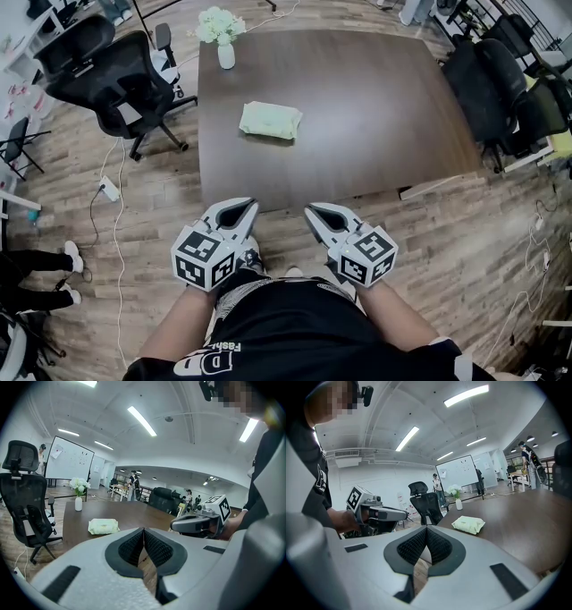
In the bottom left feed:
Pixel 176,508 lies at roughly 2.1 meters from the camera.
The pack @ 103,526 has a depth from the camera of 0.3 meters.
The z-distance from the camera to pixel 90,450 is 1.4 meters.
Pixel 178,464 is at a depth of 2.5 meters.
